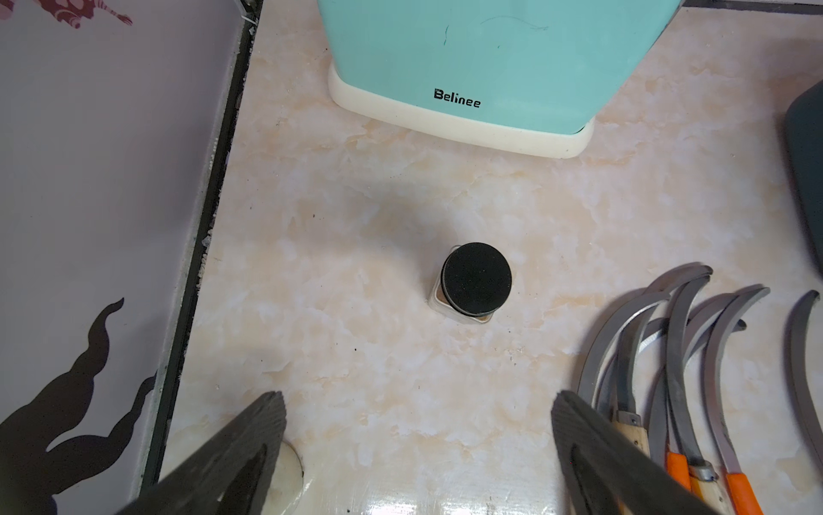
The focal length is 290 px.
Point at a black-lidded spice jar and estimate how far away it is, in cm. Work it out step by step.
Position in the image: (476, 277)
Edge pixels: (441, 268), (506, 299)
Apparent size = √((506 − 441)² + (299 − 268)²) = 72 px
Actual size ≈ 4.2 cm
Depth = focal length × actual size / apparent size = 290 × 4.2 / 72 = 16.9 cm
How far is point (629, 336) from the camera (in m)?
0.26
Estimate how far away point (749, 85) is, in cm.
34.1
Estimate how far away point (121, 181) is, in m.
0.25
